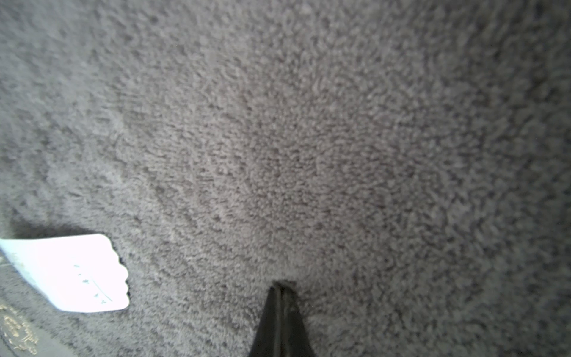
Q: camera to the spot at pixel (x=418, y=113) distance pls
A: Somewhere near 2.4 in.
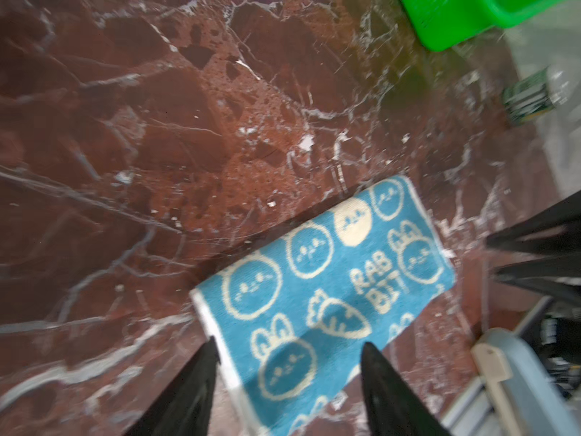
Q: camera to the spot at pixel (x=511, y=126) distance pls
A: Somewhere near 18.3 in.
